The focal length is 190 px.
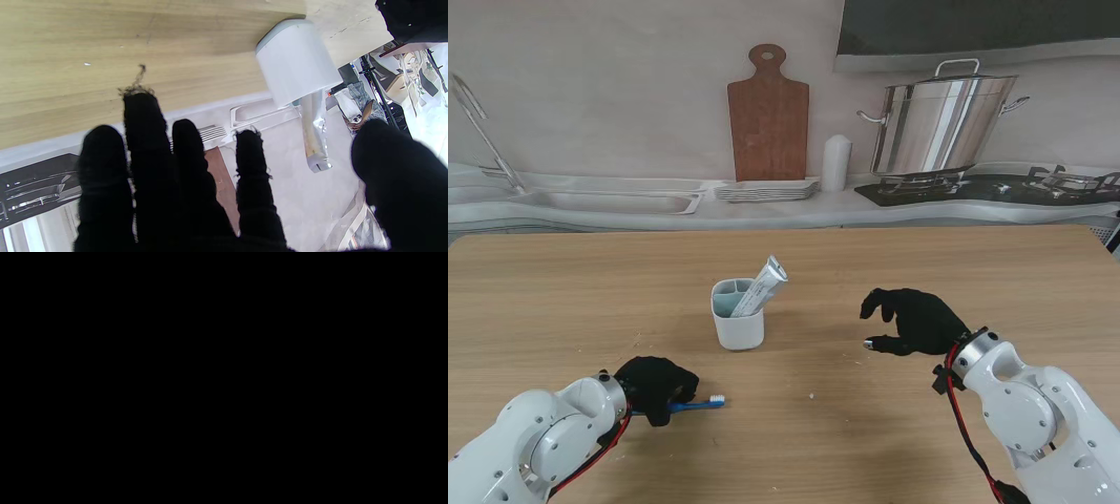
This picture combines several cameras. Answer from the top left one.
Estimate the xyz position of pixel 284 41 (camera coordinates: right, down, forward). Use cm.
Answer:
(9.5, -12.5, 27.4)

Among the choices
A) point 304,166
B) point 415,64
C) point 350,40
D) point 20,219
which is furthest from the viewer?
point 415,64

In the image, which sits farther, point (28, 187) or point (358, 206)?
point (358, 206)

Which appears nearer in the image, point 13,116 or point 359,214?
point 13,116

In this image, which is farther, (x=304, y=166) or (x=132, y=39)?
(x=304, y=166)

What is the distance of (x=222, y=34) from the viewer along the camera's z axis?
25.2 centimetres

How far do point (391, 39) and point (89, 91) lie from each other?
0.989m

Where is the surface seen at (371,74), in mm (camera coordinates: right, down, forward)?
(1045, -371, 1295)

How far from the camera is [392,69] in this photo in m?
1.425

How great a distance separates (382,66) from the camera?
1.374m

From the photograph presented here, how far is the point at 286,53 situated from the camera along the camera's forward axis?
275 mm

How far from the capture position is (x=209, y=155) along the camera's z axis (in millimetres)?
604

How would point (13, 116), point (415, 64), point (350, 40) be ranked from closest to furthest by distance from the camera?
point (13, 116) → point (350, 40) → point (415, 64)

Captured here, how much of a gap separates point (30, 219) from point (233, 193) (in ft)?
1.597

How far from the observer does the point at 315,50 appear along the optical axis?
0.887ft

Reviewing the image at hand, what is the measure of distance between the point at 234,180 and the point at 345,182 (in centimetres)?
66.1

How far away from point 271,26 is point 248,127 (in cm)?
43.8

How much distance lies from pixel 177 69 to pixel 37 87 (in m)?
0.169

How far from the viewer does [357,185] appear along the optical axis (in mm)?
983

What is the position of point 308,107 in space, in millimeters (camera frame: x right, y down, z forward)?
(128, -30, 268)

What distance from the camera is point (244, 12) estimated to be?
0.225 m

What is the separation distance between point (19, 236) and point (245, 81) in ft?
1.988

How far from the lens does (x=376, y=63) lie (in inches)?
52.86
